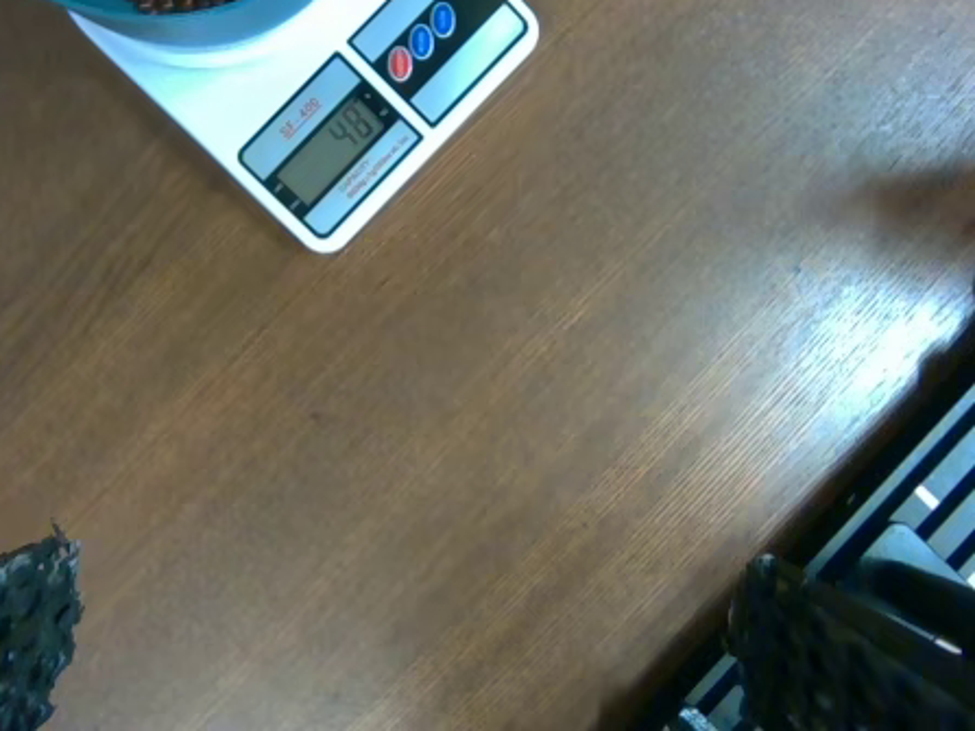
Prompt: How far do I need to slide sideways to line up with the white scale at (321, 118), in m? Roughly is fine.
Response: Left by 0.04 meters.

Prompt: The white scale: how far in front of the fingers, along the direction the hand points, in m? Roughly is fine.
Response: 0.27 meters.

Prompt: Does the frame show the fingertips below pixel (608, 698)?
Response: No.

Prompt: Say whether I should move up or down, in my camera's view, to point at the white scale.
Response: Up.

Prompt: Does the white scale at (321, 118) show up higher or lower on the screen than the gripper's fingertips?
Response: Higher.

